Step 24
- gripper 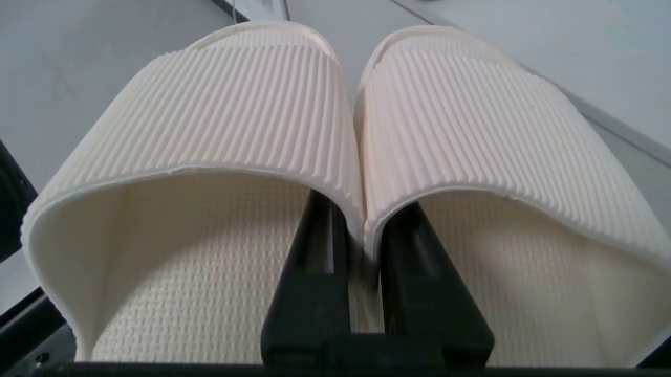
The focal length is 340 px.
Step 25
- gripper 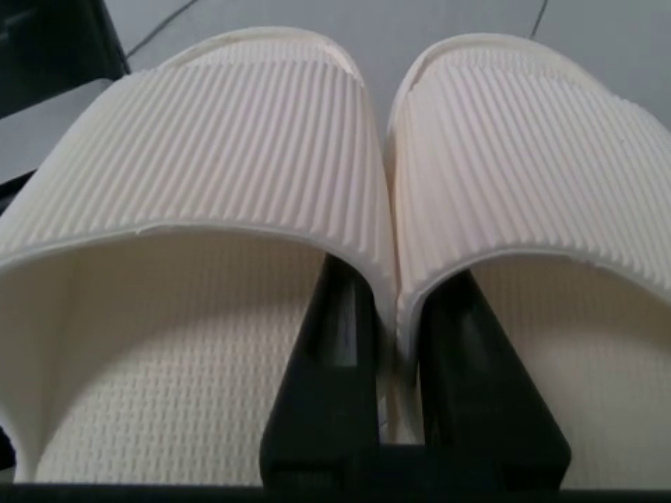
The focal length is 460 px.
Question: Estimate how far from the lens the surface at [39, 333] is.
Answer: 12.8 cm

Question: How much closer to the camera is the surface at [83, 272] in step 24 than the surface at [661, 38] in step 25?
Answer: 31.0 cm

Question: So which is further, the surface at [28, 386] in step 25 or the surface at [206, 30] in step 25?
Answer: the surface at [206, 30] in step 25

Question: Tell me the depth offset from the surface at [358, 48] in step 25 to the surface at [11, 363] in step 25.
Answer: -70.8 cm

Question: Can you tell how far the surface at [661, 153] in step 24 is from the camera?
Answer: 23.4 cm

